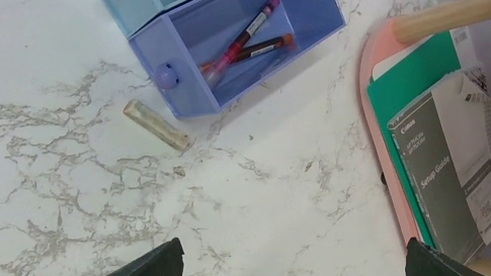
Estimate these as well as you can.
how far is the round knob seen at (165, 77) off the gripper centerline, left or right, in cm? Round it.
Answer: 10 centimeters left
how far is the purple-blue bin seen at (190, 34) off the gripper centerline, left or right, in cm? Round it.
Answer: 9 centimeters left
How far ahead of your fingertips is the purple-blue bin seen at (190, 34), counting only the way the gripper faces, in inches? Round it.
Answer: about 10 inches
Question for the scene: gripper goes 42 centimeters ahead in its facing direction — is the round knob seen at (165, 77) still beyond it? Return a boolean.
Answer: false
